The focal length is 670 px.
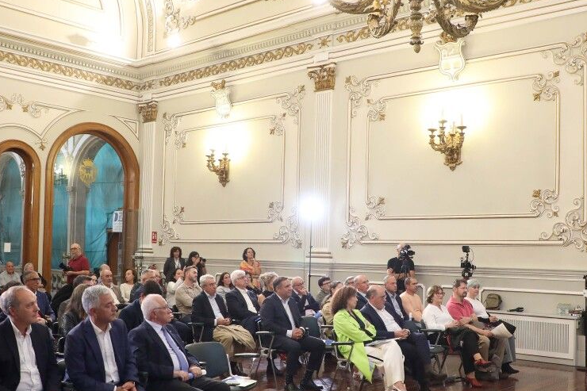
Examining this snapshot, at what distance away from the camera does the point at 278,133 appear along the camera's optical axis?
1056 centimetres

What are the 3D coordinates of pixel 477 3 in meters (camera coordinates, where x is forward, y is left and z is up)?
(5.23, -1.43, 1.48)

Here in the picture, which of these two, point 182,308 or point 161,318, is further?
point 182,308

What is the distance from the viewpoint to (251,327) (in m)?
6.81

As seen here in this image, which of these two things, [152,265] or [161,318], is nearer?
[161,318]

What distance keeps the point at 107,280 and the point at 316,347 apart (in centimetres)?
294

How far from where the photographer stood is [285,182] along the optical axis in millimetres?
10444

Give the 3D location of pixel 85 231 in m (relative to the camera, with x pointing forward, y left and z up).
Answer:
(15.95, 4.89, -0.85)

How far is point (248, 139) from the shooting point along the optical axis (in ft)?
36.2

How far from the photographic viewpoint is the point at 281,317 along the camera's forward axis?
6317mm

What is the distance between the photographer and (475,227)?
8251 millimetres

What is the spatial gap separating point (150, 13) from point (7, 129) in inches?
133

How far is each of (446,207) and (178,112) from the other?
566 cm

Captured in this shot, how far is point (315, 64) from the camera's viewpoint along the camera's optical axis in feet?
32.9

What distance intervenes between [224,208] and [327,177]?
7.38 feet

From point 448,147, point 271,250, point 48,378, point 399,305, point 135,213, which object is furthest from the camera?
point 135,213

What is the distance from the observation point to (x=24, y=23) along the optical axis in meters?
11.2

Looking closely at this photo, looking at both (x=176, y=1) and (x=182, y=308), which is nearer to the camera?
(x=182, y=308)

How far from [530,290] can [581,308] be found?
59 cm

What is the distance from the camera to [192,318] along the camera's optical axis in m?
6.64

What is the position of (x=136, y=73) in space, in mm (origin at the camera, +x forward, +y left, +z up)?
(12709, 2895, 2253)

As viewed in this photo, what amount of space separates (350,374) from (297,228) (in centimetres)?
376

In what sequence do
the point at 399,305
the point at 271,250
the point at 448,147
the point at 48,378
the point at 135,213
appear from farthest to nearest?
the point at 135,213, the point at 271,250, the point at 448,147, the point at 399,305, the point at 48,378
